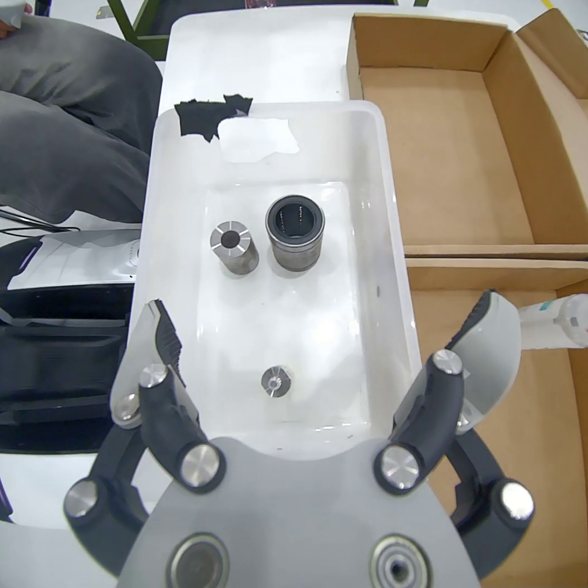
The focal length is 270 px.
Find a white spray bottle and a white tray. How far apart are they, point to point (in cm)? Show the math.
White spray bottle: at (578, 319), depth ≈ 18.0 cm
White tray: at (277, 127), depth ≈ 24.6 cm
Offset in the image plane ≈ 28.3 cm
Depth offset = 24.6 - 18.0 = 6.6 cm
Total distance = √(offset in the image plane² + depth offset²) = √(28.3² + 6.6²) = 29.1 cm
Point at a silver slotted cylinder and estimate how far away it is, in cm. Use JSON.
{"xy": [233, 248], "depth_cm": 24.5}
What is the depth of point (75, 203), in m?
0.435
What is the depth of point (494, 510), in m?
0.061
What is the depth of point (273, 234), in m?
0.227
